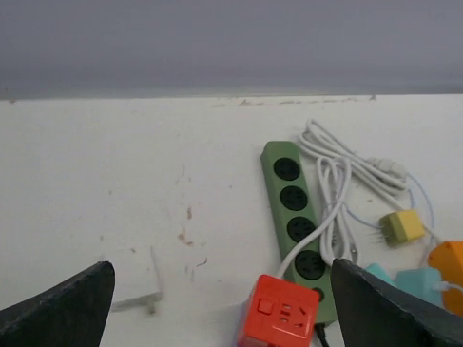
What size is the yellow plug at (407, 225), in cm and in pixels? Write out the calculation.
Real span ≈ 5.4 cm
Edge pixels: (382, 234), (421, 220)
Span in the image = √((421 - 382)² + (234 - 220)²) = 41 px
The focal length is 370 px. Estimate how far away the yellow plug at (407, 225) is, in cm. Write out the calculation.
Depth = focal length × real span / span in the image = 370 × 5.4 / 41 = 48.7 cm
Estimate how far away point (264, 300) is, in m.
0.330
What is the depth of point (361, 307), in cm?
11.5
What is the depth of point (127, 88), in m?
0.567
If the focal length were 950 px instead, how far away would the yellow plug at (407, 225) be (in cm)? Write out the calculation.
Depth = focal length × real span / span in the image = 950 × 5.4 / 41 = 125.1 cm
